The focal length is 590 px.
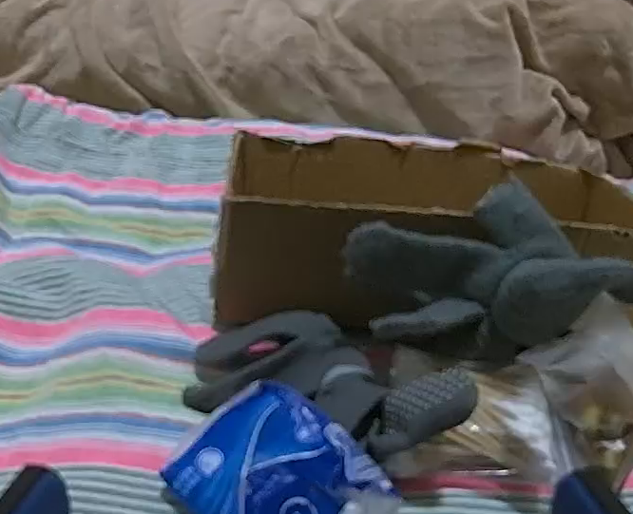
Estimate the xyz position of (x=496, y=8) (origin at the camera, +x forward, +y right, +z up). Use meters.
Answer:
(0.515, 0.175, 0.246)

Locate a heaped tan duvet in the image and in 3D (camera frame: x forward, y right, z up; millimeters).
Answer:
(358,11), at (540, 42, 243)

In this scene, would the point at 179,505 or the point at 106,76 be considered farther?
the point at 106,76

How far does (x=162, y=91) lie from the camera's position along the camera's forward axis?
541 mm

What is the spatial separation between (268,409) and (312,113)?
1.266ft

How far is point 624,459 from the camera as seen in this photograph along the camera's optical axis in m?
0.226

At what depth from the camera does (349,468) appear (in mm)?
195

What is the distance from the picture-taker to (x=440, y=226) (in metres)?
0.261

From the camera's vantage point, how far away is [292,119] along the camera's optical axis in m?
0.547

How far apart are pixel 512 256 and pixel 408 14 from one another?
1.205 feet

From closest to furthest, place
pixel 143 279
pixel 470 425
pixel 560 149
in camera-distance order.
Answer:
pixel 470 425, pixel 143 279, pixel 560 149

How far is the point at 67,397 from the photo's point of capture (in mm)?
246

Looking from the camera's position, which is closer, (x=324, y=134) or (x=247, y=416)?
(x=247, y=416)

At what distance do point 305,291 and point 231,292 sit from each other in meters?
0.036

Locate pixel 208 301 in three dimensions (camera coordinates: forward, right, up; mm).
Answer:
(313, -59, -24)

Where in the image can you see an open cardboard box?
[396,201]

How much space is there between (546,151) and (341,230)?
0.359 meters

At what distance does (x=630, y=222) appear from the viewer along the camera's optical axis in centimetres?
33.8

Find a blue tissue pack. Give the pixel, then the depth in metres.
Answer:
(282, 496), 0.190 metres

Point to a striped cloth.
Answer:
(7, 306)

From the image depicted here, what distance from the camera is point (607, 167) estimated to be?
1.866 ft
